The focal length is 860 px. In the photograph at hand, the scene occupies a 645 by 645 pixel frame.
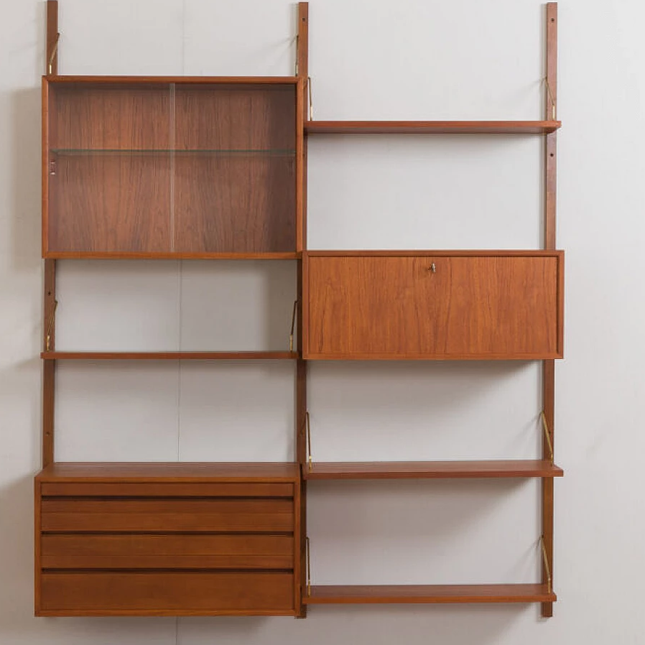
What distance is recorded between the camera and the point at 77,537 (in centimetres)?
243

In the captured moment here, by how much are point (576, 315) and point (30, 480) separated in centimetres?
181

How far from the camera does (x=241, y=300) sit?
2.71 m

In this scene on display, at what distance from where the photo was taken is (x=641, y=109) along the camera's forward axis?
2754 millimetres

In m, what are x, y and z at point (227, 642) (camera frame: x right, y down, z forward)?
(-0.30, 1.02, 2.69)

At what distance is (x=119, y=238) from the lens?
258 cm

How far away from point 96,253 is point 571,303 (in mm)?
1478

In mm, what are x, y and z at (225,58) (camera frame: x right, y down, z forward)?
(-300, -815, 2695)

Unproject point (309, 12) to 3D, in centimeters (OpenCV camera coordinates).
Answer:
(-4, -96, 271)

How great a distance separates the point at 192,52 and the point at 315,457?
4.32ft

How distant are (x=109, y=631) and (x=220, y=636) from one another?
1.16 ft

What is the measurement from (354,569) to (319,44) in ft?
5.41

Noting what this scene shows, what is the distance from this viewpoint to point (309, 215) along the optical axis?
270cm

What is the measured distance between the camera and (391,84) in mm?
2718

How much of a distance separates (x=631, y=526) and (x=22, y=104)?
2341 mm

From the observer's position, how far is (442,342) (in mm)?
2475

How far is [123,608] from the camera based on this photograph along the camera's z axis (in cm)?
243

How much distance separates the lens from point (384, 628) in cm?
271
